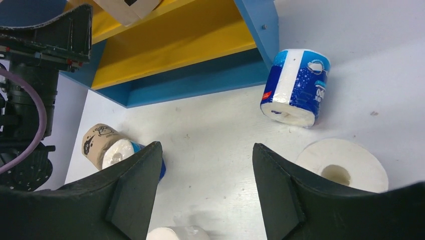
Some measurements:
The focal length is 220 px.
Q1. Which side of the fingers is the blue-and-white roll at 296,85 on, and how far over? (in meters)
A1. right: 0.145 meters

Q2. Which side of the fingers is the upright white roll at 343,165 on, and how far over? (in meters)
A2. right: 0.180 meters

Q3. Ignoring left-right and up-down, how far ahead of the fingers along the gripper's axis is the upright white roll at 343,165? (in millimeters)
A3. 56 millimeters

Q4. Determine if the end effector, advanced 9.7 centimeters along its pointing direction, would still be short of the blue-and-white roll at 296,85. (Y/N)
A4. Y

